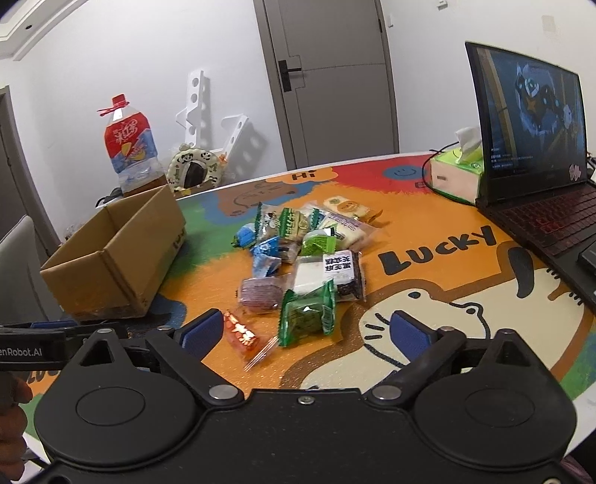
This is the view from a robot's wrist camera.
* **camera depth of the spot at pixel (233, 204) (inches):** 20.9
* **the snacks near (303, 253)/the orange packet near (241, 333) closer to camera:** orange packet
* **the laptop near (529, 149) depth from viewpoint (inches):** 12.1
